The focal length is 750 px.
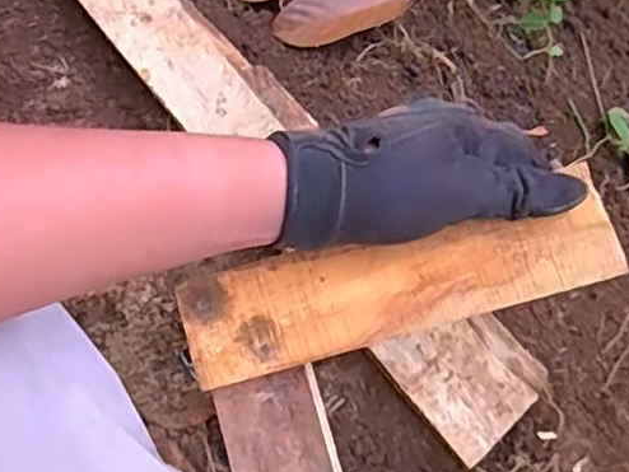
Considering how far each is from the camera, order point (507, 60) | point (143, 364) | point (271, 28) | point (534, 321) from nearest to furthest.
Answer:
point (143, 364), point (534, 321), point (271, 28), point (507, 60)

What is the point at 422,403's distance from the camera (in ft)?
1.696

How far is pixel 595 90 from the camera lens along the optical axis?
790 mm

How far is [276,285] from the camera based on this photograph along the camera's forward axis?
1.386 feet

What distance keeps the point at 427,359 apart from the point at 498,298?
0.140m

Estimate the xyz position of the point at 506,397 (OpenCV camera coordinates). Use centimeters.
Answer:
(13.2, 11.0, 51.9)

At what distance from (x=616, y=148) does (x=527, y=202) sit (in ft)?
1.546

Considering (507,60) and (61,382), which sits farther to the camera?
(507,60)

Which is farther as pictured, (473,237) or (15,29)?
(15,29)

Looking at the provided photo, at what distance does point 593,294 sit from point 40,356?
0.489 m

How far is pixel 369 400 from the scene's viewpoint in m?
0.529

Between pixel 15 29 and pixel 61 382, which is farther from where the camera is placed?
pixel 15 29

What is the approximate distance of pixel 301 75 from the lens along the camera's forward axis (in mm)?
656

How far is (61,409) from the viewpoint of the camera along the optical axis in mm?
389

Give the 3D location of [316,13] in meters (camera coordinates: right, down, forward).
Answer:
(0.002, -0.204, 0.671)

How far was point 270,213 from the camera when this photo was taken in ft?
1.186

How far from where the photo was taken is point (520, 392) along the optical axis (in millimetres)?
521

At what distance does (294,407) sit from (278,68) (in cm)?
33.4

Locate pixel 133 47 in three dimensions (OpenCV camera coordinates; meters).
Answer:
(-0.150, -0.156, 0.609)

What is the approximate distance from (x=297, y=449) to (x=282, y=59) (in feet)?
1.188

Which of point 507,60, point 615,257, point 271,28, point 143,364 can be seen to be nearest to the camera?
point 615,257

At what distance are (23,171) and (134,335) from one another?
23.9cm

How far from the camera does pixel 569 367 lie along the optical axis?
22.83 inches
